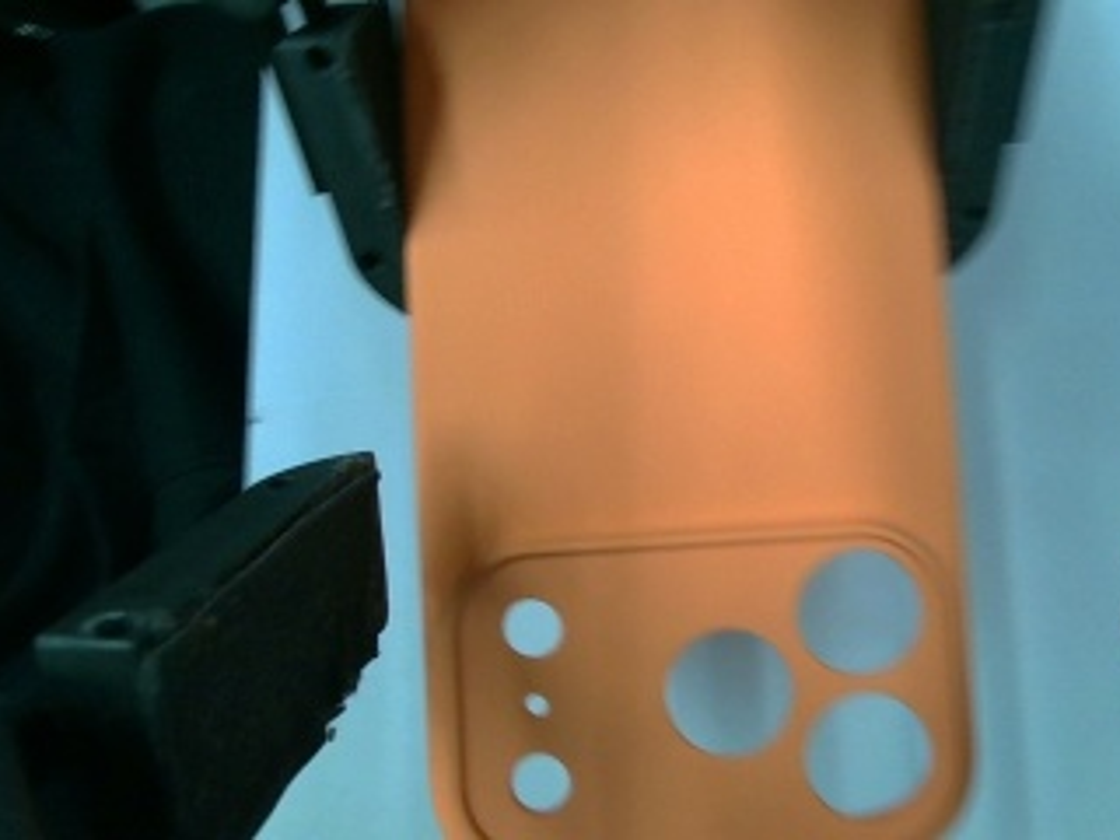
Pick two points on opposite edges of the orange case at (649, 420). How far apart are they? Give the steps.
True span: about 6.7 cm
Opposite edges: (419, 431), (950, 406)
Span in the image = sqrt((950 - 419)^2 + (431 - 406)^2) = 532 px
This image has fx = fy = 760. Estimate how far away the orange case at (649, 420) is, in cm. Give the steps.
Depth = focal length * true span / span in the image = 760 * 6.7 / 532 = 9.6 cm
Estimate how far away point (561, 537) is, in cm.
9.3
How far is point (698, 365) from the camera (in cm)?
9.5
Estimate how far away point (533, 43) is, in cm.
9.8
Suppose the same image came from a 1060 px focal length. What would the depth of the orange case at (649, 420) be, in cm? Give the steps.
Depth = focal length * true span / span in the image = 1060 * 6.7 / 532 = 13.3 cm
